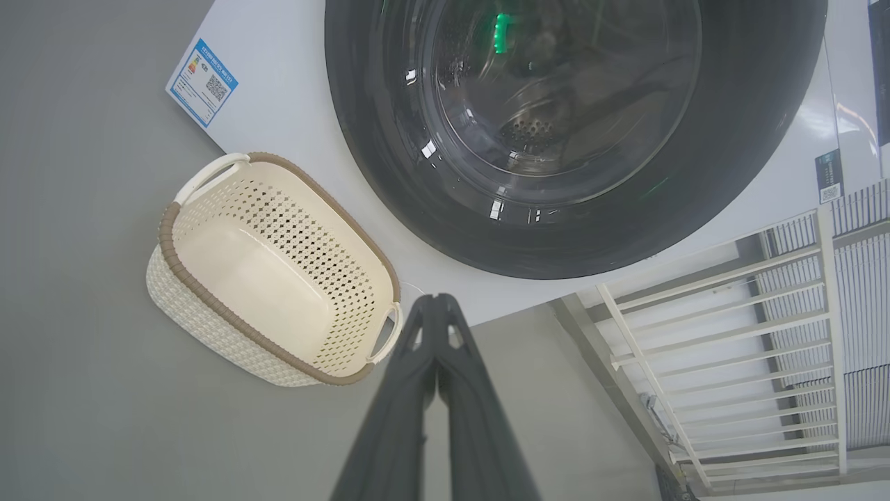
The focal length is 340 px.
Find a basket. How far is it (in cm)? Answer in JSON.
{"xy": [270, 277], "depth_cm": 50.5}
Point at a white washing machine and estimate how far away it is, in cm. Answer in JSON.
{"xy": [551, 141], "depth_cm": 42.3}
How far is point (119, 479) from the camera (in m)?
0.286
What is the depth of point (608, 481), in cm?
118.2
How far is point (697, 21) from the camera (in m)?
0.303
